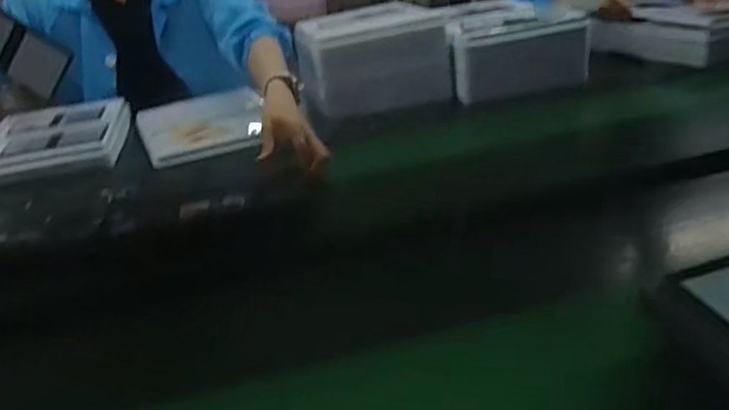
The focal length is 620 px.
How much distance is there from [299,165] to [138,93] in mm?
580

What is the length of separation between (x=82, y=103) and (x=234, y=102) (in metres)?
0.305

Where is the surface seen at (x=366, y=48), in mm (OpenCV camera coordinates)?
(4, -272, 1078)

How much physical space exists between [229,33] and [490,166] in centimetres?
51.7

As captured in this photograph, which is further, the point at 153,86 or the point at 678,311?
the point at 153,86

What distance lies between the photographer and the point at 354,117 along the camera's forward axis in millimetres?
1120

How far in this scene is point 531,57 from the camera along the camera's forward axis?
1.066m

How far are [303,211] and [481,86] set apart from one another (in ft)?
1.463

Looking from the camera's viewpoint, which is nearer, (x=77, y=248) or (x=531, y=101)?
(x=77, y=248)

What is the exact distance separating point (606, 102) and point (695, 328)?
711mm

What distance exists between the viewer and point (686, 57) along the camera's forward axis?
111.0 cm

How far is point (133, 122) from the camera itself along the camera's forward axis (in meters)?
1.206

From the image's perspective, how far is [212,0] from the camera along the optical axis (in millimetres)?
1163

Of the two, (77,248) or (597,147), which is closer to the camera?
(77,248)

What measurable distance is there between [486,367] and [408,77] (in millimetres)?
659

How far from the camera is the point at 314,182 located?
33.88 inches

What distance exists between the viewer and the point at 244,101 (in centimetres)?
131.5

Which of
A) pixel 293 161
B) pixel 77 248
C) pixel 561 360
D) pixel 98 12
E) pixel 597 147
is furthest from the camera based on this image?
pixel 98 12

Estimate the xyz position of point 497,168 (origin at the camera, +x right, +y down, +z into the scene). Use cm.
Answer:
(23.8, -6.5, 111.4)

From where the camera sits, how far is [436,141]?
3.744ft

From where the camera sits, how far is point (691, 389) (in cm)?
43.1

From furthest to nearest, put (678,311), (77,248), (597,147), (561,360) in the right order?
(597,147), (77,248), (561,360), (678,311)

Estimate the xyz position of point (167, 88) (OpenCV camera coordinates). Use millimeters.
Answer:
(-412, -243, 1285)
